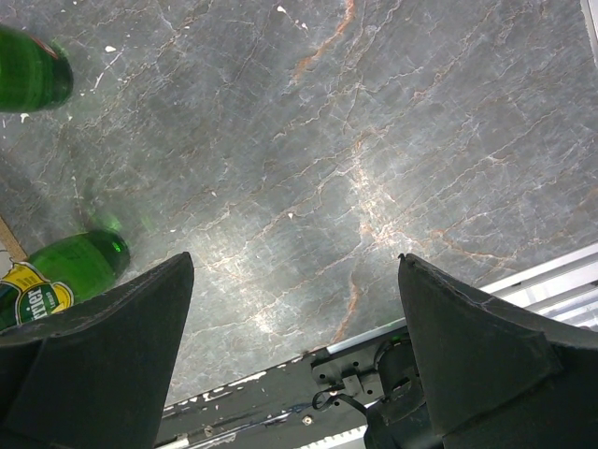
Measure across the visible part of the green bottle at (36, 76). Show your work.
Actual span: about 5.7 cm
Edge pixels: (36, 38), (36, 109)
Apparent span = 109 - 38 = 71 px
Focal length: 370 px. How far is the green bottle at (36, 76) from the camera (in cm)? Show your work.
Distance from the camera = focal length * actual span / apparent span = 370 * 5.7 / 71 = 29.7 cm
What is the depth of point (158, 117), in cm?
34.6
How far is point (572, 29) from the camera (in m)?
0.312
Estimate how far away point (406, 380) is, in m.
0.334
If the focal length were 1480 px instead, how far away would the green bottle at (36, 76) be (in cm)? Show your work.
Distance from the camera = focal length * actual span / apparent span = 1480 * 5.7 / 71 = 118.8 cm
